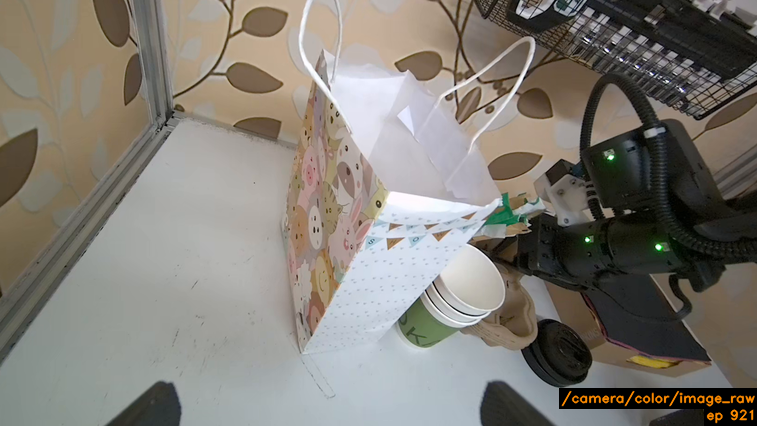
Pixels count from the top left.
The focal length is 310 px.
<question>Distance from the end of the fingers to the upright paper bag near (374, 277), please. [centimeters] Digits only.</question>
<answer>20.6</answer>
